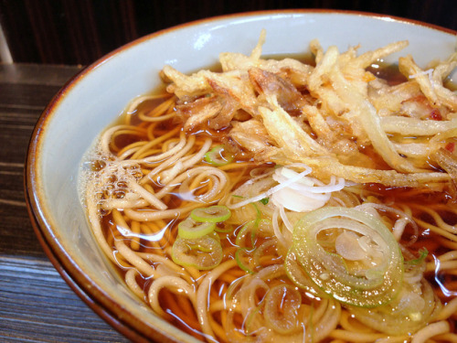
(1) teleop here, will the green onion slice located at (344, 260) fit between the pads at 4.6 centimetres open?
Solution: yes
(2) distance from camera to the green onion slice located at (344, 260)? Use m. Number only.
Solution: 0.147
